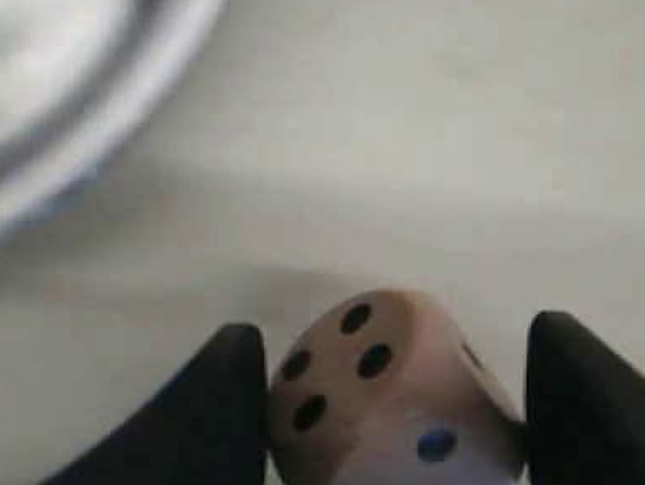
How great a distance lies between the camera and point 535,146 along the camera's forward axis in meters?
0.20

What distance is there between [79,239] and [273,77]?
0.06 metres

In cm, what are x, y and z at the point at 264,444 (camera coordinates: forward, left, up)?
(8.4, 0.6, -2.0)

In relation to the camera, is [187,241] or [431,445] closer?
[431,445]

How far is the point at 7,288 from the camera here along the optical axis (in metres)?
0.18

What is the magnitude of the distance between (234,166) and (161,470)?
11.1 cm

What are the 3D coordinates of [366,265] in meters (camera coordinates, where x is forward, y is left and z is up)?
(0.192, -0.010, -0.005)

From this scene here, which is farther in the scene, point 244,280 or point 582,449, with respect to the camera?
point 244,280

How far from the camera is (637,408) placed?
0.299 feet

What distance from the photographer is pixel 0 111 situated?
170mm

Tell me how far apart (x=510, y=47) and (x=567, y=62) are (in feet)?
0.05

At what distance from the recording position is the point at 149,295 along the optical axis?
0.18 meters

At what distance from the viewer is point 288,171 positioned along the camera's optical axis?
0.613ft

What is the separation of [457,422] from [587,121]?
5.02 inches

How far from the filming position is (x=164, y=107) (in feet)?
0.59

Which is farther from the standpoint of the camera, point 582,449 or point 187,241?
point 187,241

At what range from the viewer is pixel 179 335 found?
0.608ft

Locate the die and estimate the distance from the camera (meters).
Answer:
(391, 428), 0.105 meters
